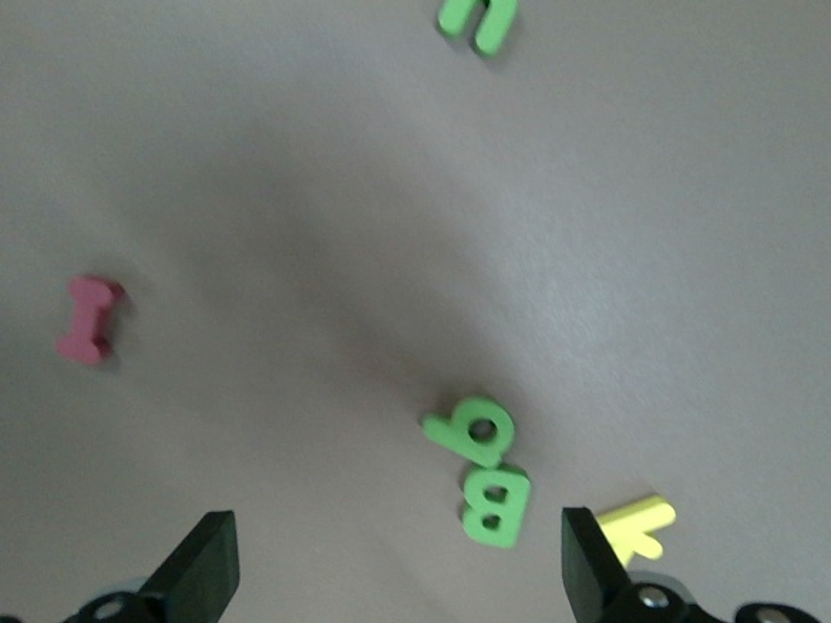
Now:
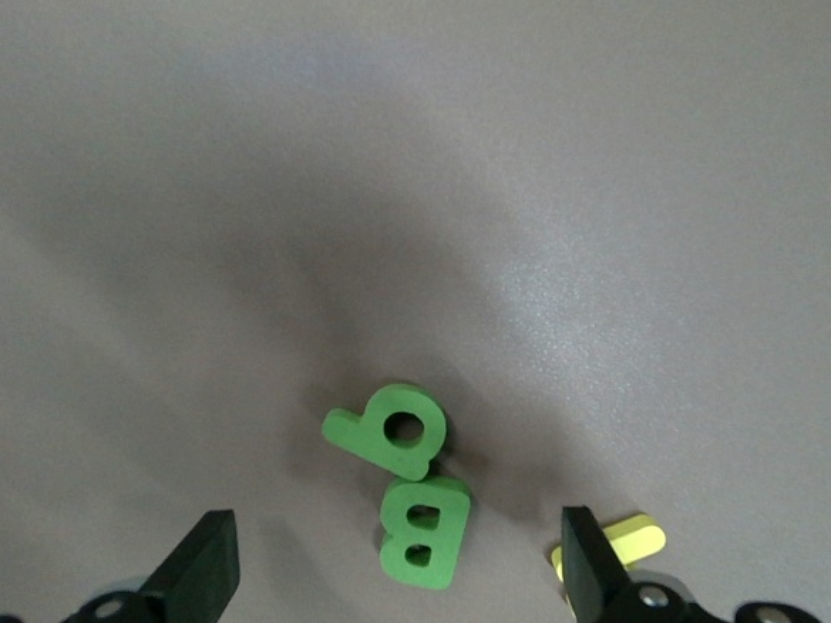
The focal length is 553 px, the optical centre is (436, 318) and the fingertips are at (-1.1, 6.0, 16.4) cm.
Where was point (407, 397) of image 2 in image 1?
[485, 407]
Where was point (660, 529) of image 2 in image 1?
[671, 507]
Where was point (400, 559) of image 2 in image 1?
[477, 525]
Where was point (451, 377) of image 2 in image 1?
[516, 392]
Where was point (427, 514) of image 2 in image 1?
[498, 492]
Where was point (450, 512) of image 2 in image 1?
[515, 492]
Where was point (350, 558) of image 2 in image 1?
[438, 524]
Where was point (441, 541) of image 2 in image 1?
[508, 512]
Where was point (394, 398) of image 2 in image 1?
[476, 408]
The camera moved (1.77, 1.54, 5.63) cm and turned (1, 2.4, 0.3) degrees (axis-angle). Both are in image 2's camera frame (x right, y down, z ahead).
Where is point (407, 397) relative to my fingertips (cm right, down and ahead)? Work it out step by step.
Match in image 1: (485, 407)
Lens distortion: small
With the camera's turn undone = (485, 407) rotated by (-1, -2.4, -0.3) degrees = (462, 416)
Disparity in x = 462 − 407 = 55 px
Pixels from centre = 462 − 436 = 26 px
Depth = (focal length × move right − pixels from centre × move ahead) / disparity = (553 × 1.77 − 26 × 5.63) / 55 = (978.81 − 146.38) / 55 = 832.43 / 55 = 15.1 cm
Right of the camera = (x − centre x) × depth / focal length = (407 − 436) × 15.1 / 553 = -0.8 cm
Down from the camera = (y − centre y) × depth / focal length = (397 − 318) × 15.1 / 553 = 2.2 cm
Offset = (right, down, depth) − fingertips = (-0.8, 2.2, 15.1) − (-1.1, 6.0, 16.4) = (0.3, -3.8, -1.3) cm
If I closed now, would that point be between the fingertips? no
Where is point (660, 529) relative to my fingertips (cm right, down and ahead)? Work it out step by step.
Match in image 1: (671, 507)
Lens distortion: small
With the camera's turn undone = (671, 507) rotated by (-1, -2.4, -0.3) degrees = (646, 513)
Disparity in y = 513 − 529 = -16 px
Pixels from centre = 513 − 318 = 195 px
Depth = (focal length × move down − pixels from centre × move ahead) / disparity = (553 × 1.54 − 195 × 5.63) / (-16) = (851.62 − 1097.85) / (-16) = -246.23 / (-16) = 15.4 cm
Right of the camera = (x − centre x) × depth / focal length = (660 − 436) × 15.4 / 553 = 6.2 cm
Down from the camera = (y − centre y) × depth / focal length = (529 − 318) × 15.4 / 553 = 5.9 cm
Offset = (right, down, depth) − fingertips = (6.2, 5.9, 15.4) − (-1.1, 6.0, 16.4) = (7.3, -0.1, -1.0) cm
If I closed now, would that point be between the fingertips? no
